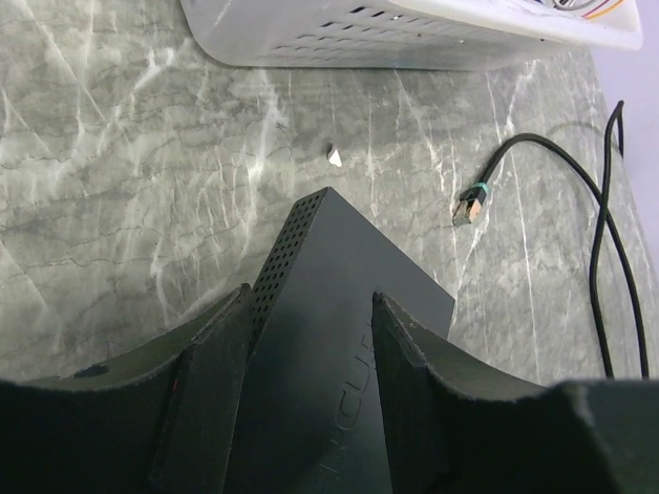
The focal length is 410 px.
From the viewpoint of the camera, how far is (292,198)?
0.20m

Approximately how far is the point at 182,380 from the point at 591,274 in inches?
17.86

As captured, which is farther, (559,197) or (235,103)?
(559,197)

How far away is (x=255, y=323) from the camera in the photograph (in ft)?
0.49

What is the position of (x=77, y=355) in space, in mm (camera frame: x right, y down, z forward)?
(-80, 34, 128)

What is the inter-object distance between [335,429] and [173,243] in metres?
0.09

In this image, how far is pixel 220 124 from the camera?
17.8 cm

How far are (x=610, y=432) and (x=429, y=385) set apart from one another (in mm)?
40

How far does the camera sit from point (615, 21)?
0.968 ft

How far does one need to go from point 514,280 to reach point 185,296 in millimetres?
262

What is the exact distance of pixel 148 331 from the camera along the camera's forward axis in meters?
0.14

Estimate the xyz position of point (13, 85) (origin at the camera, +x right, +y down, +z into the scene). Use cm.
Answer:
(-10.2, -5.2, 13.1)

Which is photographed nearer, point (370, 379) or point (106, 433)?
point (106, 433)

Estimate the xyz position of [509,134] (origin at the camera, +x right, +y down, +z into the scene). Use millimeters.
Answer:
(162, -101, 369)

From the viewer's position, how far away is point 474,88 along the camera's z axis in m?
0.34

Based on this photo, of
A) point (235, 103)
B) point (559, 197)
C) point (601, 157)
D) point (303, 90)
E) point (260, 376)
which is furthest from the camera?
point (601, 157)

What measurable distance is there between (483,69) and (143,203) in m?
0.30

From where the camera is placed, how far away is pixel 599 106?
59.3 centimetres

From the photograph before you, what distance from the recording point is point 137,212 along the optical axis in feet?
0.49

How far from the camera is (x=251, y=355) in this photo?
0.454 ft

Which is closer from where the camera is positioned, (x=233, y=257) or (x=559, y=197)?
(x=233, y=257)

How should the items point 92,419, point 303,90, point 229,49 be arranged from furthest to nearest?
point 303,90 → point 229,49 → point 92,419

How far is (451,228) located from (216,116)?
17.2 centimetres
